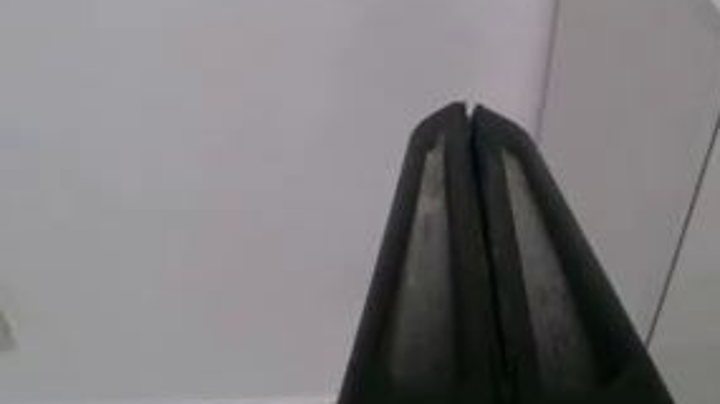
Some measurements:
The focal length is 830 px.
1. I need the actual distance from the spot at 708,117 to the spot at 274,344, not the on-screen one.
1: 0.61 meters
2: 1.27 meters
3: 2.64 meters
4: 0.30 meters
1: 0.61 meters
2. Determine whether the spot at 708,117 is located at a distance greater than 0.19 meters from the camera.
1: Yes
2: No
1: Yes
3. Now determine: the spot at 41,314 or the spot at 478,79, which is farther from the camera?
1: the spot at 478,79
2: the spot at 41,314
2: the spot at 41,314
